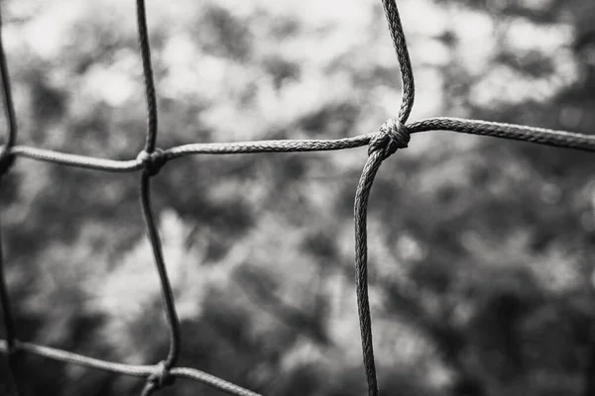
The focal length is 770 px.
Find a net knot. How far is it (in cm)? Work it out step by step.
Location: (390, 138)
Endpoints: (368, 154), (405, 126)
Size in the image = √((405 - 368)² + (154 - 126)²) = 46 px
True size ≈ 1.6 cm
Depth = focal length × true size / size in the image = 770 × 1.6 / 46 = 26.8 cm
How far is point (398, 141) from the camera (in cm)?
26.2
